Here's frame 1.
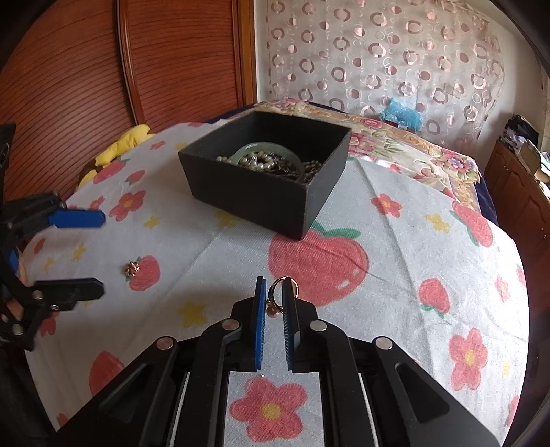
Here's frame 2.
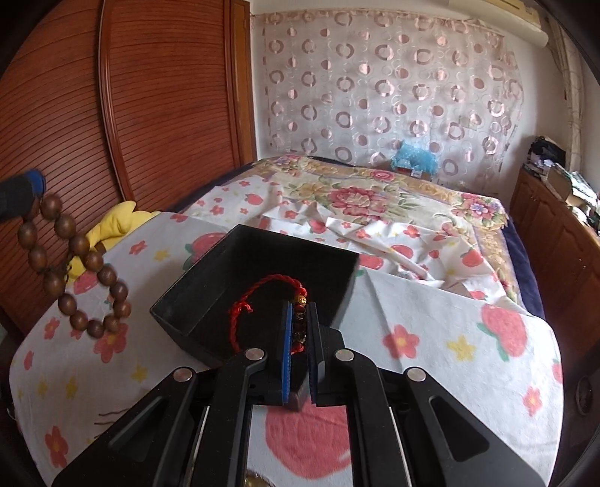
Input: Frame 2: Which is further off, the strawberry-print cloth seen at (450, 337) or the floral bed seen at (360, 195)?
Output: The floral bed.
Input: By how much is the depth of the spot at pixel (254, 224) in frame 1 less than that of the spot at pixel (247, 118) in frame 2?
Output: 66.3in.
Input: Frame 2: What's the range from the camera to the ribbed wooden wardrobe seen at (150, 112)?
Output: Around 25.5in.
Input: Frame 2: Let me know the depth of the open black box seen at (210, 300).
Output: Around 8.3in.
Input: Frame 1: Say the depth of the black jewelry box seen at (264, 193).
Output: Around 5.9in.
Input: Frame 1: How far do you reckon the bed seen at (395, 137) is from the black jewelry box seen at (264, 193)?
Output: Around 46.2in.
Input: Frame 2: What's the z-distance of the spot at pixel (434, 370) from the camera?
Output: Around 6.1in.
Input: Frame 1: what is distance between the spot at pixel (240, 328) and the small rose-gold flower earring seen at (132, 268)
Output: Around 5.1in.
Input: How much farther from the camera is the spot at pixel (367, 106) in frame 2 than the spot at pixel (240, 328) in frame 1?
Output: 57.1in.
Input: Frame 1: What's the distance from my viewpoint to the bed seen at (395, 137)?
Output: Around 37.7in.
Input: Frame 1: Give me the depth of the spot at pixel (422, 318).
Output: Around 4.7in.
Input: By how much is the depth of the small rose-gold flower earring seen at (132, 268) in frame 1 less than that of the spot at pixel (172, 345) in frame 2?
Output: 1.3in.
